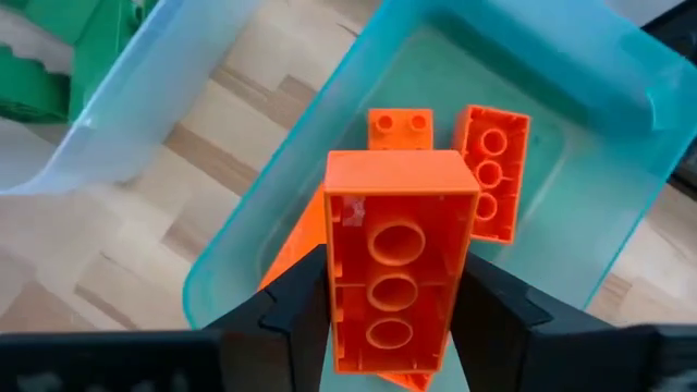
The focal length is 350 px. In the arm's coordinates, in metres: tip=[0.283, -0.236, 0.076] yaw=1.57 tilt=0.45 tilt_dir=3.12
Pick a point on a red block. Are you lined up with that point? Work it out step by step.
Red block: pixel (399, 266)
Where the gripper would land: (388, 256)
Offset right in the image ≈ 0.000 m
Offset up in the image ≈ -0.001 m
Image right, in the arm's axes = (cos(yaw), sin(yaw)) = (cos(1.57), sin(1.57)) = (0.001, 1.000)
Image up, in the arm's axes = (-sin(yaw), cos(yaw)) = (-1.000, 0.001)
Move = offset right × image right + offset up × image up = 0.000 × (0.001, 1.000) + (-0.001) × (-1.000, 0.001) = (0.001, 0.000) m
Target = tip + move = (0.283, -0.236) + (0.001, 0.000) = (0.284, -0.236) m
Length of the move = √(0.001² + 0.000²) = 0.001 m
Lined up (within 0.02 m)? 0.001 < 0.02, so yes
